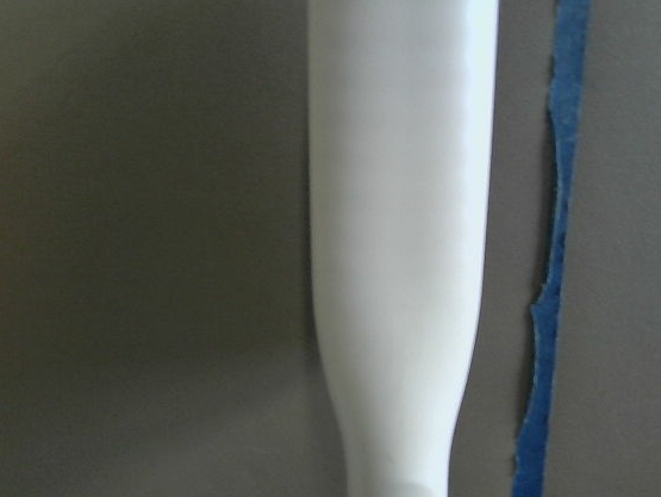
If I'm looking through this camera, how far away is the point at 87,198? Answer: 20.8 cm
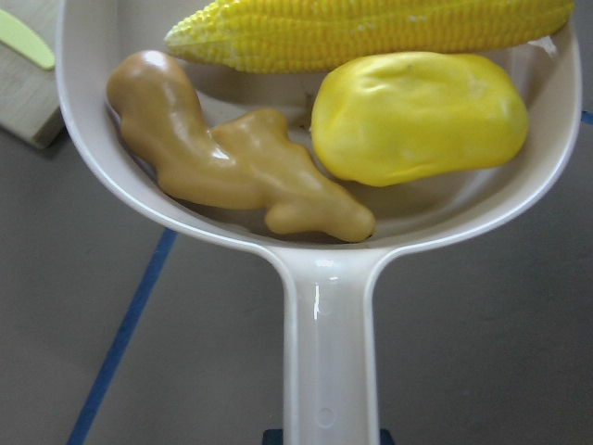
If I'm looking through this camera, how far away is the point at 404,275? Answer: 29.8 cm
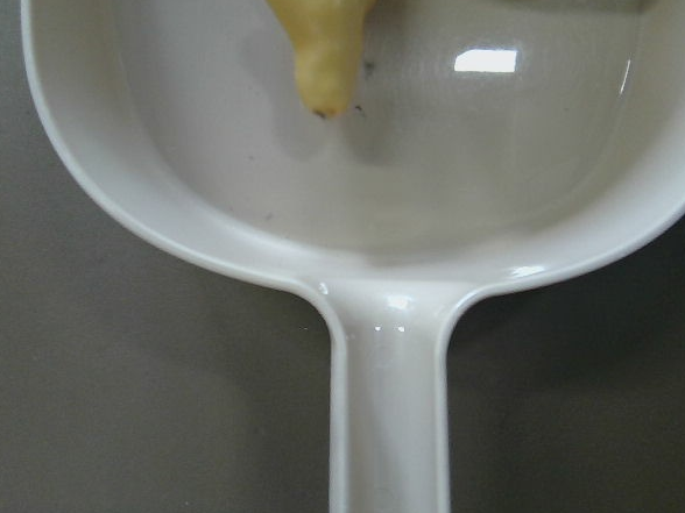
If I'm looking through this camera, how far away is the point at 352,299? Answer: 14.4 cm
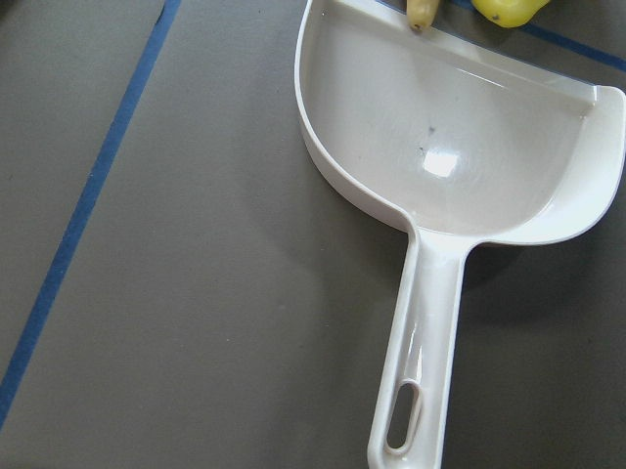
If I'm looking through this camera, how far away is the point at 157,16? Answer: 31.1 cm
